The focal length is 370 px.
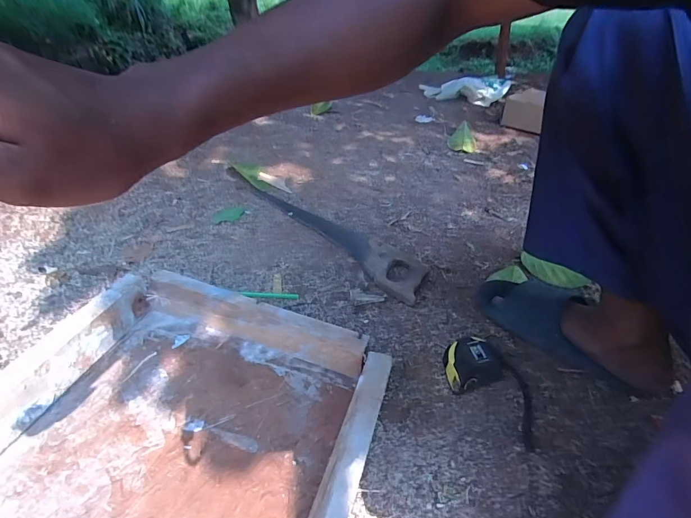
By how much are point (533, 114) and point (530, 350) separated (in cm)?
112.0

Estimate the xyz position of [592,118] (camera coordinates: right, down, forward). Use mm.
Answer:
(254, -144, 377)

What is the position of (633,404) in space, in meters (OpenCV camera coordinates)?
(0.384, 0.194, 0.489)

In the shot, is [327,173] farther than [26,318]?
Yes

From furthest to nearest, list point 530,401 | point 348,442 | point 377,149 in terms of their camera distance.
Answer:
1. point 377,149
2. point 530,401
3. point 348,442

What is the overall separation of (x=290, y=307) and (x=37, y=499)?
36.8 centimetres

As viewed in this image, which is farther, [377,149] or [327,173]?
[377,149]

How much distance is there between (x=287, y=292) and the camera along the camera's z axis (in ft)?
2.102

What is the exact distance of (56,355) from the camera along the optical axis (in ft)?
1.441

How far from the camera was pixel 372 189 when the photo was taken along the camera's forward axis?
38.36 inches

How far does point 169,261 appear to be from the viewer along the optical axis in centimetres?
69.7

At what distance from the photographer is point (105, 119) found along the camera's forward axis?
17.4 cm

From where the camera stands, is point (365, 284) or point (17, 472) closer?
point (17, 472)

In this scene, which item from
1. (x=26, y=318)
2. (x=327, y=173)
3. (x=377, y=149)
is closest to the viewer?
(x=26, y=318)

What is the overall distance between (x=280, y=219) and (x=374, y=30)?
1.994ft

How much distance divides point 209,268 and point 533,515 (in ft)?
1.958

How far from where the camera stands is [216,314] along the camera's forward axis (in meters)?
0.529

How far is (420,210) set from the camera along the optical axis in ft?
2.913

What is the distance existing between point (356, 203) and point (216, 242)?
0.345 meters

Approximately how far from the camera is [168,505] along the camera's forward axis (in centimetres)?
36.4

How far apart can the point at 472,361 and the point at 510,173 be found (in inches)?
30.21

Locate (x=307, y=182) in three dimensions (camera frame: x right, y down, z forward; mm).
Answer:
(-102, -206, 983)

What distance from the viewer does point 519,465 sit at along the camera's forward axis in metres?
0.424
